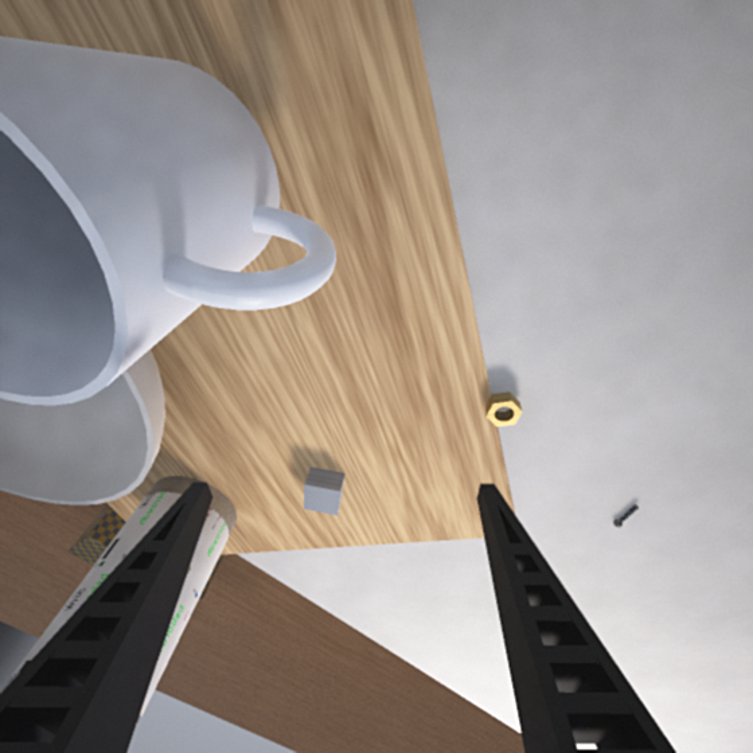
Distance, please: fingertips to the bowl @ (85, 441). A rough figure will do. 9 inches
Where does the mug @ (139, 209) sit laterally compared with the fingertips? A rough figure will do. Left 2 inches
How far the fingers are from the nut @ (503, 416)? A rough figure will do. 5 inches
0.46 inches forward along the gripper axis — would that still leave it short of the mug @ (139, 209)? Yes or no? Yes
